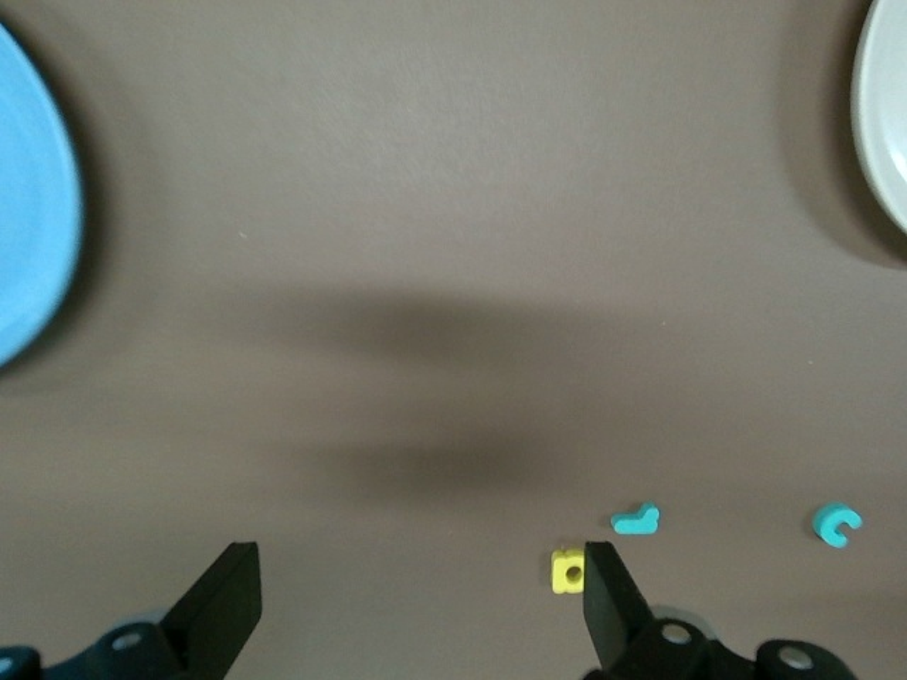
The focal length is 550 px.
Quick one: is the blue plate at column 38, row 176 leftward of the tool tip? yes
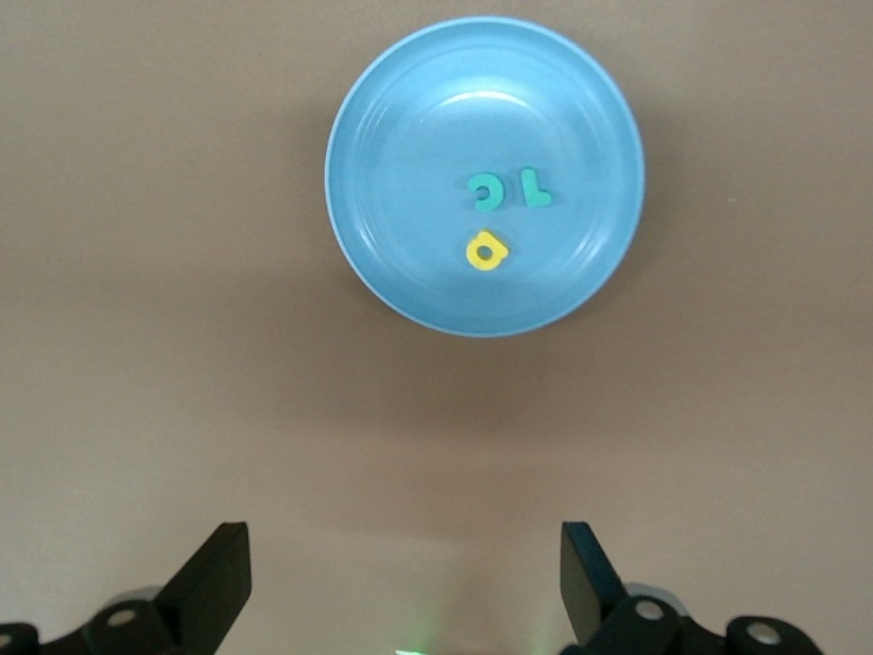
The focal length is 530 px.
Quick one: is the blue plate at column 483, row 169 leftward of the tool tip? no
